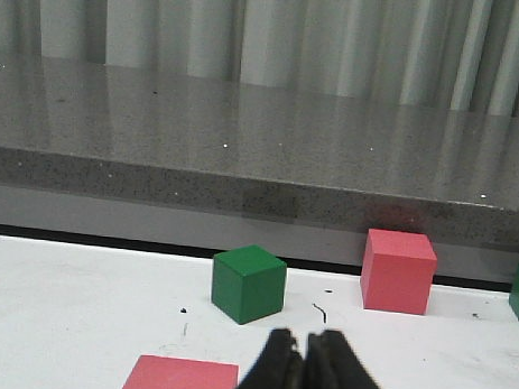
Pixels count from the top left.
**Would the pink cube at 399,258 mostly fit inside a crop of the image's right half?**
yes

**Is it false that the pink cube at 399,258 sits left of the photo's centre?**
yes

